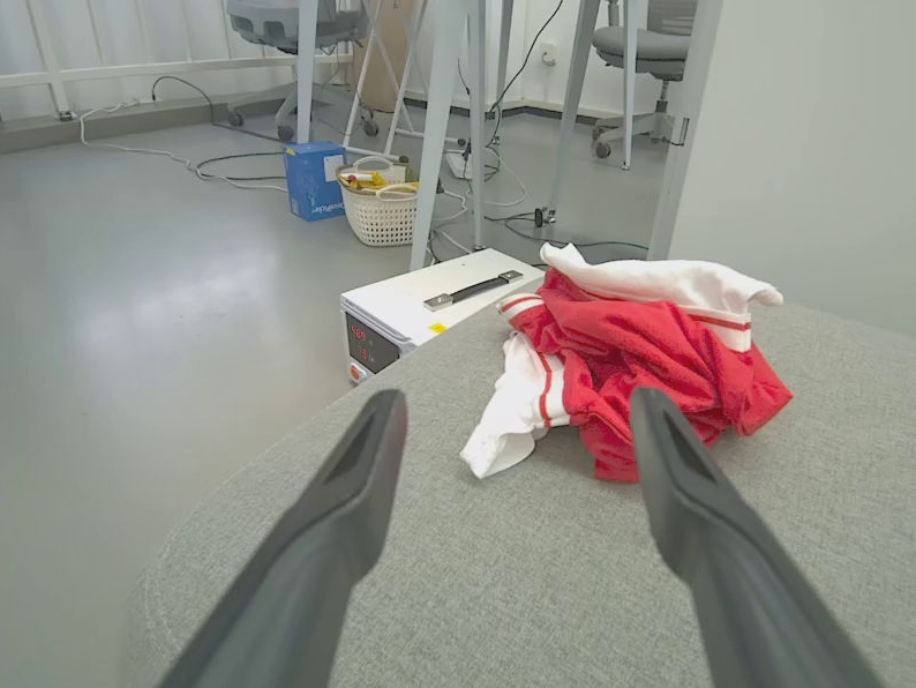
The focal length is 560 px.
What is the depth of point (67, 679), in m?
0.564
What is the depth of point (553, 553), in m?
0.259
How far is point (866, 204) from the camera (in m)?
0.632
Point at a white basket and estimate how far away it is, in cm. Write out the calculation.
Position in the image: (381, 212)
Endpoints: (377, 170), (377, 246)
Apparent size = 246 - 170 = 76 px
Actual size ≈ 19.0 cm
Depth = focal length * actual size / apparent size = 560 * 19.0 / 76 = 140.0 cm
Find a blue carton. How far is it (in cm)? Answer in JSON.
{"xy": [314, 181], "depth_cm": 158.7}
